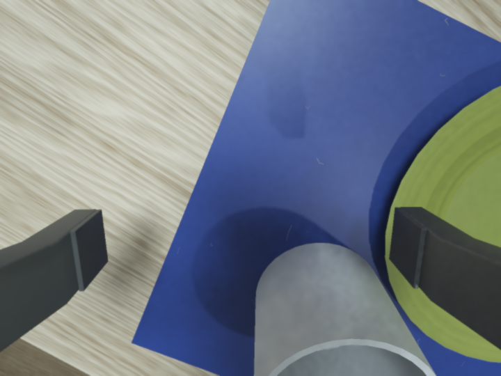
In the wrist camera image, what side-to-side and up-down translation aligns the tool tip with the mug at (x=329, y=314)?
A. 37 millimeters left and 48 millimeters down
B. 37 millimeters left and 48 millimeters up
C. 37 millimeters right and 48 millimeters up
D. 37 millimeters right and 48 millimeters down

D. 37 millimeters right and 48 millimeters down

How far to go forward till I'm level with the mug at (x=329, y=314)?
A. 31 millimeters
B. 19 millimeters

B. 19 millimeters

